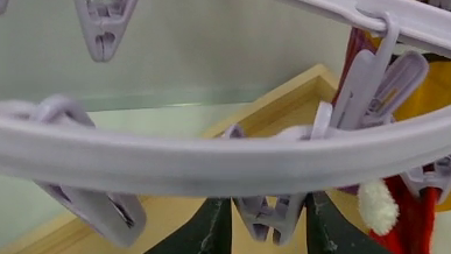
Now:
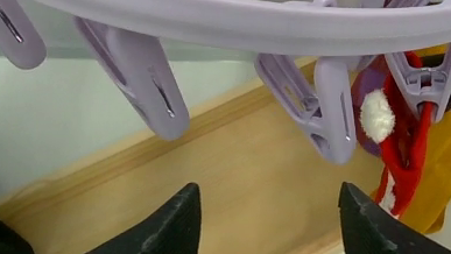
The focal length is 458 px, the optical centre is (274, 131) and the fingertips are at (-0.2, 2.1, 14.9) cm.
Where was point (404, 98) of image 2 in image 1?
[406, 183]
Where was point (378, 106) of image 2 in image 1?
[378, 195]
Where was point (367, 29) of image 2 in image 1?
[382, 154]
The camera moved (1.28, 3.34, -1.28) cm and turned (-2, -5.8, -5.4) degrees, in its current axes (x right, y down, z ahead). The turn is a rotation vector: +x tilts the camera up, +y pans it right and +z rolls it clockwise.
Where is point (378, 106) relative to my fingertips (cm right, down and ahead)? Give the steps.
In image 1: (378, 195)
Lens distortion: small
Corrected for the turn = (378, 195) rotated by (2, 5.8, 5.4) degrees = (421, 192)
Parallax in y = 192 - 106 = 86 px
Pixels from centre = 192 - 131 = 61 px
Depth = (focal length · move down - pixels from centre · move ahead) / parallax = (458 · 3.34 - 61 · (-1.28)) / 86 = (1529.72 - (-78.08)) / 86 = 1607.8 / 86 = 18.7 cm
Right of the camera = (x - centre x) · depth / focal length = (378 - 274) · 18.7 / 458 = 4.2 cm
Down from the camera = (y - centre y) · depth / focal length = (106 - 131) · 18.7 / 458 = -1.0 cm
Offset = (right, down, depth) - fingertips = (4.2, -1.0, 18.7) - (-0.2, 2.1, 14.9) = (4.4, -3.1, 3.8) cm
Is that point where the fingertips would close? no
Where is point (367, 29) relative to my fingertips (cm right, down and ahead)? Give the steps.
In image 1: (382, 154)
Lens distortion: small
Corrected for the turn = (382, 154) rotated by (2, 5.8, 5.4) degrees = (430, 151)
Parallax in y = 151 - 29 = 122 px
Pixels from centre = 151 - 131 = 20 px
Depth = (focal length · move down - pixels from centre · move ahead) / parallax = (458 · 3.34 - 20 · (-1.28)) / 122 = (1529.72 - (-25.6)) / 122 = 1555.32 / 122 = 12.7 cm
Right of the camera = (x - centre x) · depth / focal length = (367 - 274) · 12.7 / 458 = 2.6 cm
Down from the camera = (y - centre y) · depth / focal length = (29 - 131) · 12.7 / 458 = -2.8 cm
Offset = (right, down, depth) - fingertips = (2.6, -2.8, 12.7) - (-0.2, 2.1, 14.9) = (2.8, -4.9, -2.2) cm
Is that point where the fingertips would close? no
